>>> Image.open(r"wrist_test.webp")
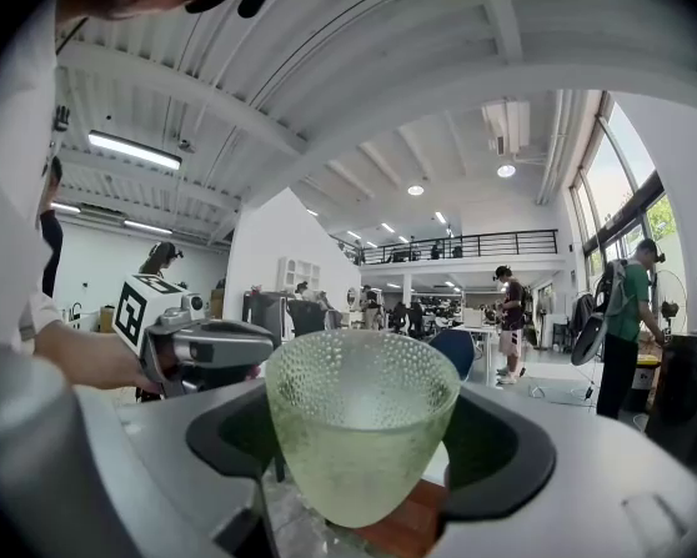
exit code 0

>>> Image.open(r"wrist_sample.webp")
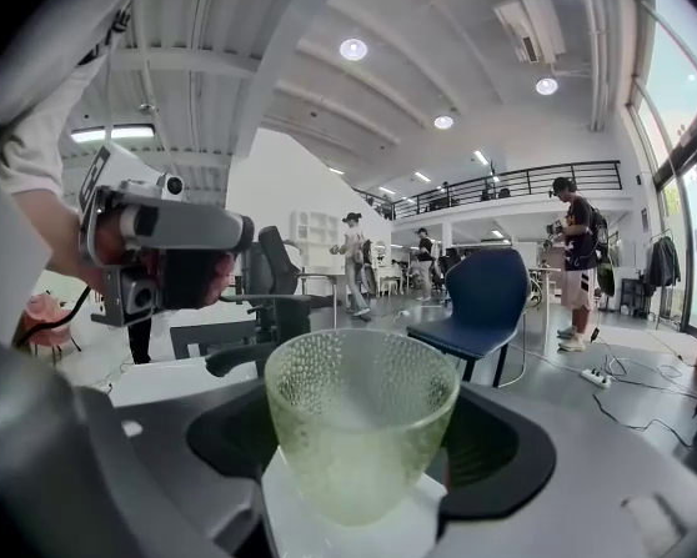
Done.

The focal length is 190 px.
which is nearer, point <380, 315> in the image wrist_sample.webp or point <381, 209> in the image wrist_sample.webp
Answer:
point <380, 315> in the image wrist_sample.webp
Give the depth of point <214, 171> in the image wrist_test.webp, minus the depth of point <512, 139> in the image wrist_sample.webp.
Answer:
-1.50 m
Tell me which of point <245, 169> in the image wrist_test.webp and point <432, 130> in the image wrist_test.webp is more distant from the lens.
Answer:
point <432, 130> in the image wrist_test.webp
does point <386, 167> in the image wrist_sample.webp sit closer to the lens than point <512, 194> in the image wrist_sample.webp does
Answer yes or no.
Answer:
no
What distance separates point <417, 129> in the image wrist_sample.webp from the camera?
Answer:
approx. 5.55 m
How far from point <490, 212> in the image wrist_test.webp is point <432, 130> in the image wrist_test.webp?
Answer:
approx. 3.38 m
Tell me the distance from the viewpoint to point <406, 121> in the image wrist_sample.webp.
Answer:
approx. 5.30 m
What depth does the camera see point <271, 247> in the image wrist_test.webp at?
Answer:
approx. 3.78 m
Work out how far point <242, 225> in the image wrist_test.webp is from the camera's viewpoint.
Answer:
approx. 2.71 m
